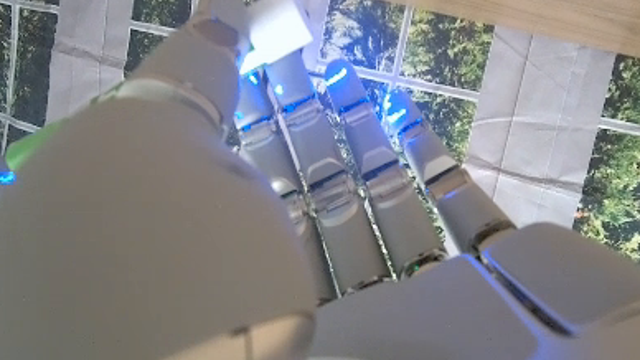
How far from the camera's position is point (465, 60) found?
0.475 m

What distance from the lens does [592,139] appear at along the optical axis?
429 mm

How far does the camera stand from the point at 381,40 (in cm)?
50.9

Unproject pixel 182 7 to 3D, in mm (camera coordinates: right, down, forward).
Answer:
(-210, -247, 609)

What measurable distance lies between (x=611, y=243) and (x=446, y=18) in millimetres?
338

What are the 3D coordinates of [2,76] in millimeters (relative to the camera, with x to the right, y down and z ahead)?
(-571, -171, 743)

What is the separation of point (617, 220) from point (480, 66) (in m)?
0.246

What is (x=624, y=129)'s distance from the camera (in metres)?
0.418

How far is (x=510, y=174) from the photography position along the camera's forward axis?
0.460m

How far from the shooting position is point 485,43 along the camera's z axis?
1.530 ft

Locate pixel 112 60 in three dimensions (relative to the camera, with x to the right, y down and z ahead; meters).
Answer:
(-0.338, -0.182, 0.658)

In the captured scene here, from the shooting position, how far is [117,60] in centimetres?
65.5

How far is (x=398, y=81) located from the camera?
0.505m

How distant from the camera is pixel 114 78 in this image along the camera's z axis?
0.660 meters
